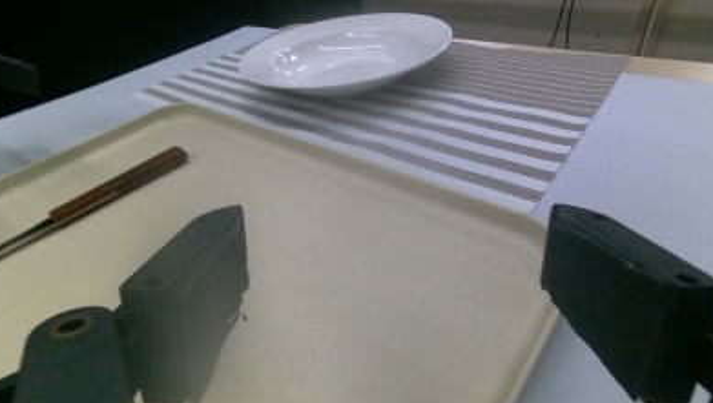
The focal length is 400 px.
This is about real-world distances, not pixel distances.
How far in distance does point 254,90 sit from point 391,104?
6.31 inches

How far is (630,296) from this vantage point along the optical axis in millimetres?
69

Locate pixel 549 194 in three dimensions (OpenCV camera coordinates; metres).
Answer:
(0.113, -0.004, 0.231)

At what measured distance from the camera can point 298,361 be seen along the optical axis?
16.5 cm

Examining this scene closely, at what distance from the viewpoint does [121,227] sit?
257mm

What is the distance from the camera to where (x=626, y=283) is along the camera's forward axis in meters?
0.070

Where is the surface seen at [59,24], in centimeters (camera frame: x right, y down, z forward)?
(-48.9, -29.1, 64.8)

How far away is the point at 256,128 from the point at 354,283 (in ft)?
0.600

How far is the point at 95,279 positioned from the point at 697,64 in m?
0.530

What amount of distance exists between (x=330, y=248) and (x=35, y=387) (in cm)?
16.9

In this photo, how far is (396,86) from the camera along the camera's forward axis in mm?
377

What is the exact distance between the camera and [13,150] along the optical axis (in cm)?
37.8

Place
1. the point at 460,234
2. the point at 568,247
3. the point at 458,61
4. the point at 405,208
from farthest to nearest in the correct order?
the point at 458,61 > the point at 405,208 > the point at 460,234 > the point at 568,247

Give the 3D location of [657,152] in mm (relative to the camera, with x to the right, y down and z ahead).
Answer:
(190, -31, 248)

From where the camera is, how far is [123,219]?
0.865 feet

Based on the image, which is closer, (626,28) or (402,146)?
(402,146)

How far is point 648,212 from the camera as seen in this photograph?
20.9 centimetres

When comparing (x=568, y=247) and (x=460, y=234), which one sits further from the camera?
(x=460, y=234)

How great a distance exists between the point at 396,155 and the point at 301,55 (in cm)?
22.4

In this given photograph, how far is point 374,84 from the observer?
331 mm

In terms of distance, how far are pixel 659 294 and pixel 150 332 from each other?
0.271ft

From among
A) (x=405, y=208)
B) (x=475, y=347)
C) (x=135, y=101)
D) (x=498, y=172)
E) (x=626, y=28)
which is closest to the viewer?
(x=475, y=347)

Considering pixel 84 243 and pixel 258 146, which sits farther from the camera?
pixel 258 146
